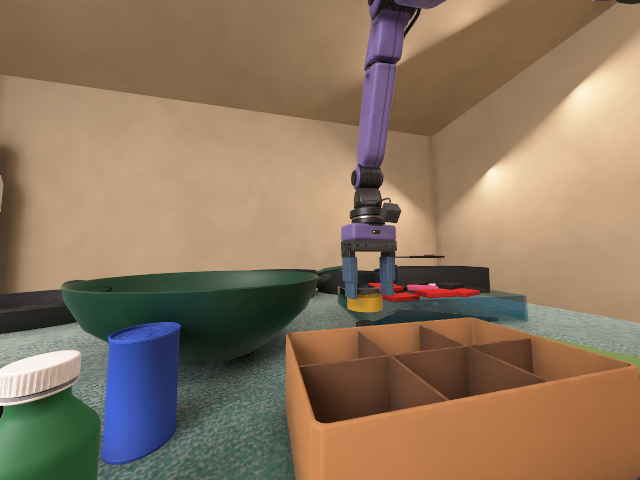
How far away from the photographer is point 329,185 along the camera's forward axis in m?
2.104

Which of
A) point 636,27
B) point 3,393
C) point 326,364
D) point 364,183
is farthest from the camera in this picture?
point 636,27

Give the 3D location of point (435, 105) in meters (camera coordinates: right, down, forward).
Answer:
(1.030, -1.200, 2.000)

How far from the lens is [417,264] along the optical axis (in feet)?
7.438

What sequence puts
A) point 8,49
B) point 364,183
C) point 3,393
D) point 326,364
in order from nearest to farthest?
point 3,393, point 326,364, point 364,183, point 8,49

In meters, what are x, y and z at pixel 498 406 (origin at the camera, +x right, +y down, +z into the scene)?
(0.127, 0.118, 0.159)

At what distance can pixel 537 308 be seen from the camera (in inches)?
31.65

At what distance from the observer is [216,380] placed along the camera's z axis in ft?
1.129

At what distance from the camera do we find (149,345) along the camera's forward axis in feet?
0.722

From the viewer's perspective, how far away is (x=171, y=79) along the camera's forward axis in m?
1.693

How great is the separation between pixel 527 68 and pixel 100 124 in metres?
3.108

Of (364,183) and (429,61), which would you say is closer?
(364,183)

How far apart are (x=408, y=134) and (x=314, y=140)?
1.031 m

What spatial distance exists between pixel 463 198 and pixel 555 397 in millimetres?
2219

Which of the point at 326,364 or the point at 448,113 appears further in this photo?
the point at 448,113

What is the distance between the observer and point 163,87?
5.813 ft

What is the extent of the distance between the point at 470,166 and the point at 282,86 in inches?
67.69

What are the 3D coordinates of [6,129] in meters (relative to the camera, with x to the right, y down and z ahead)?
(-2.184, -0.770, 1.562)

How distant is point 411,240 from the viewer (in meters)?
2.271

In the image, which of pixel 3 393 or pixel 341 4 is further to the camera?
pixel 341 4

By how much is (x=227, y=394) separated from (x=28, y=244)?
2257 millimetres

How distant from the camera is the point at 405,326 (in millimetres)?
330

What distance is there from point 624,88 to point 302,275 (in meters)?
1.860
